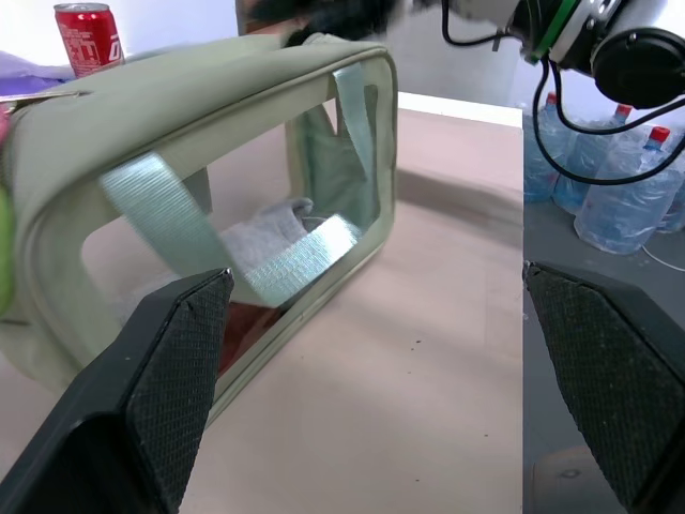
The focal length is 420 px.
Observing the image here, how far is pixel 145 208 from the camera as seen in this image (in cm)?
14.7

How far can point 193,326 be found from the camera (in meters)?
0.079

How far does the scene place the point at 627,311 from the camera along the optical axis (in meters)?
0.069

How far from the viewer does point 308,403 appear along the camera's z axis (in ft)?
0.779

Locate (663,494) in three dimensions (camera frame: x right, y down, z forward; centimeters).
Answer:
(4.7, 3.5, 6.1)

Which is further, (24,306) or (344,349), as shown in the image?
(344,349)

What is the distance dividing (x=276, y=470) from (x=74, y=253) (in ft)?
0.453

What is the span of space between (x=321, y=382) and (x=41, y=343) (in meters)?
0.144

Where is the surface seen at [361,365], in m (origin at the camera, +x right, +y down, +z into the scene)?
(0.011, 0.067, 0.260)

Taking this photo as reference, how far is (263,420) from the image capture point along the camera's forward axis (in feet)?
0.747

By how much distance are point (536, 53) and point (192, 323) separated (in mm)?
357

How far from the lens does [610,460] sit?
0.231 feet

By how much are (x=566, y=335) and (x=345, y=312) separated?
21.8 centimetres

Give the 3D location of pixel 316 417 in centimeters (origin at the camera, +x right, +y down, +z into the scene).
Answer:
(-1.5, 8.8, 23.1)

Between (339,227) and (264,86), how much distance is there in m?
0.088

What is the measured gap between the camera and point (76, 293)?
15.1 centimetres

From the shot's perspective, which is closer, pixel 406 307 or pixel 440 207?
pixel 406 307

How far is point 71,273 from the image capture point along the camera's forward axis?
0.147m

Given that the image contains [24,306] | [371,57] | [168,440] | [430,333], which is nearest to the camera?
[168,440]

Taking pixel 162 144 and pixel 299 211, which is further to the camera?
pixel 299 211

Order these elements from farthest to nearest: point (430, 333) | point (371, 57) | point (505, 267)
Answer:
point (505, 267), point (430, 333), point (371, 57)

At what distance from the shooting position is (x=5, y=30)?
0.616 m
